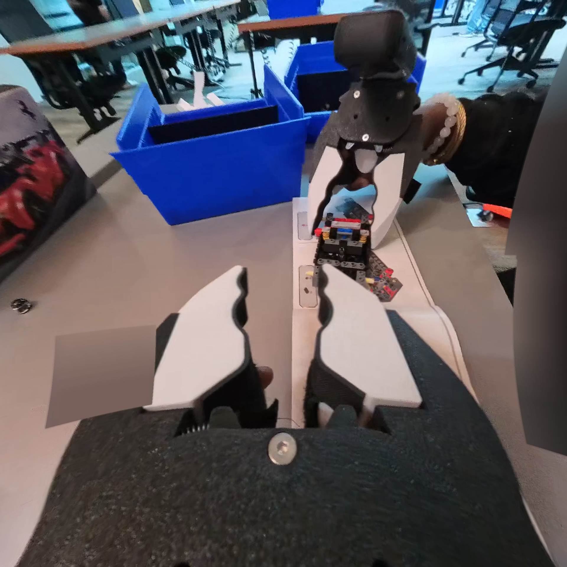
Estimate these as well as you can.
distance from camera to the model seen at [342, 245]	254 mm
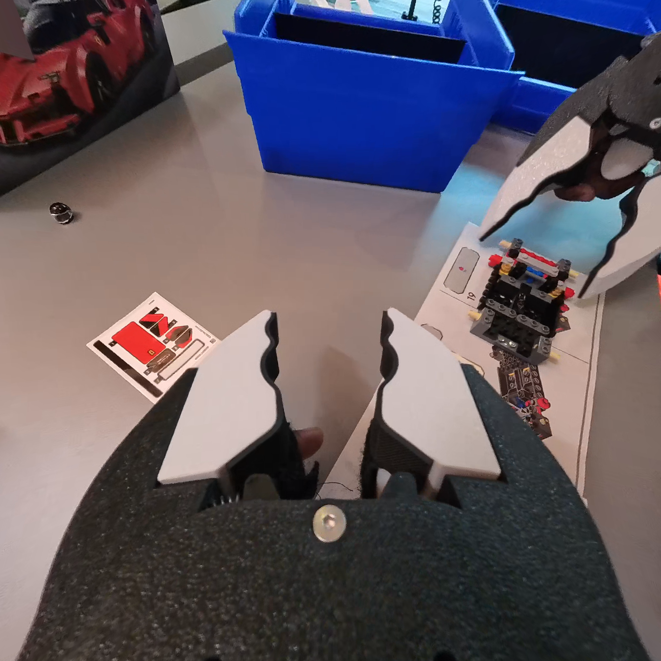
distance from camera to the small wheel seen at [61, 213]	221 mm
